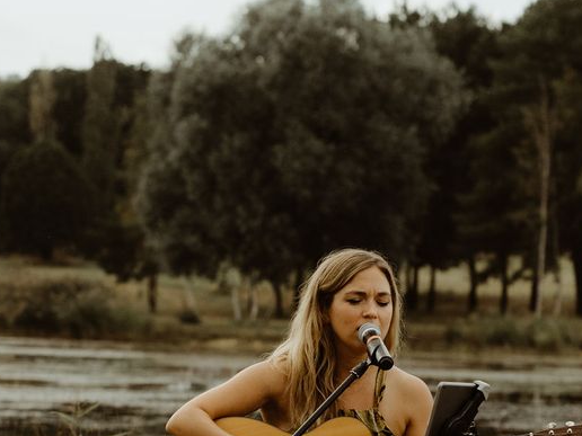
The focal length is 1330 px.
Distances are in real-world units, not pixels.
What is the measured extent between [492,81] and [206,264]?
14638 mm

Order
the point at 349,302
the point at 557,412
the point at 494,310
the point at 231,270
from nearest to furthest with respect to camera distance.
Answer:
the point at 349,302 → the point at 557,412 → the point at 231,270 → the point at 494,310

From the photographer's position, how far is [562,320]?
3645 centimetres

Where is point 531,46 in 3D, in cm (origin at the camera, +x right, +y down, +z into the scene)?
(806, -574, 4444)

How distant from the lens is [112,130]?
64534 millimetres

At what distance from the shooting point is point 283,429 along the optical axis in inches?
210

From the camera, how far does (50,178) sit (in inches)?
2212

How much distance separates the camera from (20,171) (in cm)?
5702

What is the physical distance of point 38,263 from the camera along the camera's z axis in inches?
2254

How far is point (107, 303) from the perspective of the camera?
1362 inches

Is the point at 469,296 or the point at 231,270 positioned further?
the point at 469,296

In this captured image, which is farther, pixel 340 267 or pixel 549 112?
pixel 549 112

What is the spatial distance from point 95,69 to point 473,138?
25.0m

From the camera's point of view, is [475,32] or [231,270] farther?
[475,32]

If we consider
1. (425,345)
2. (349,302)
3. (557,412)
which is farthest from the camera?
(425,345)

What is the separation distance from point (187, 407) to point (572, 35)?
4181 centimetres

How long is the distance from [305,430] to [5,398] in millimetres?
14217

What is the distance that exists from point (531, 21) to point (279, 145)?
11196 mm

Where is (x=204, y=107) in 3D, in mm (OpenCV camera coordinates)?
(-2579, -3305, 39834)

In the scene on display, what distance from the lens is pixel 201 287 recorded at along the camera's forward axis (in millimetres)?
55097

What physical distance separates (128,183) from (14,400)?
38.6 m

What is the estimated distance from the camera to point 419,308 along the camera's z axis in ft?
173

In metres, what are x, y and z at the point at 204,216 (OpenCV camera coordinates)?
(-2.58, -0.03, 39.82)
